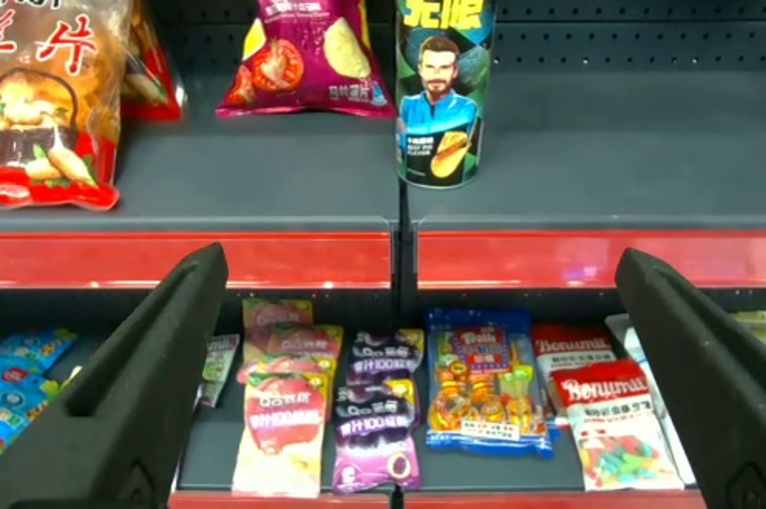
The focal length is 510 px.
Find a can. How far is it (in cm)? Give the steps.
Position in the image: (444, 45)
Edge pixels: (397, 94), (485, 94)
Size in pixels = 485 - 397 = 88 px
Real size ~ 5.9 cm
Depth = focal length * real size / size in pixels = 510 * 5.9 / 88 = 34.2 cm
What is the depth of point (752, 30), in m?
0.535
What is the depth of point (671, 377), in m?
0.104
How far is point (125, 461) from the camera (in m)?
0.075
